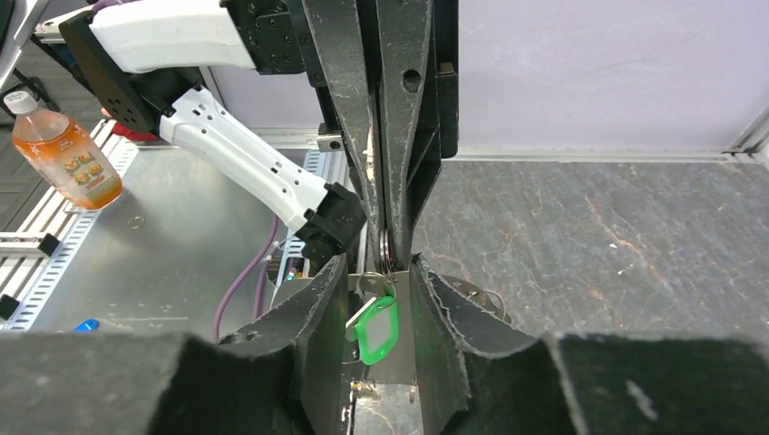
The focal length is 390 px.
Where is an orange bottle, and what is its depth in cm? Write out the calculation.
Pixel: (54, 144)
Edges: (36, 170), (81, 128)
Size in pixels = sqrt((81 - 36)^2 + (170 - 128)^2) = 62 px
Actual size: about 8.8 cm
Depth = focal length * actual size / size in pixels = 390 * 8.8 / 62 = 55.4 cm
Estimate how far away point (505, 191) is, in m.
0.675
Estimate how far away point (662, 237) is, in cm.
60.8
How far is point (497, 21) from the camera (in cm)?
60.1
